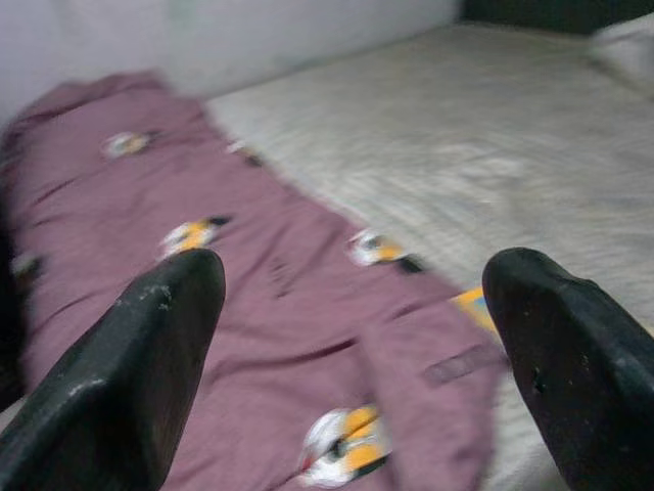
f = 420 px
| the point at (346, 329) to the point at (332, 422) dist (centimetres) | 12.2 |
| the point at (332, 422) camera range (centimetres) | 40.3 |
| camera proximity the point at (560, 372) vs the point at (368, 133) | point at (560, 372) |
| range the point at (560, 372) to the point at (368, 133) (centimetres) | 96.9 |
| the point at (413, 353)/the point at (346, 329) farther from lens | point at (346, 329) |
| depth to the point at (414, 458) (centimetres) | 33.5 |
| camera depth of the point at (172, 116) (centimetres) | 109.0 |
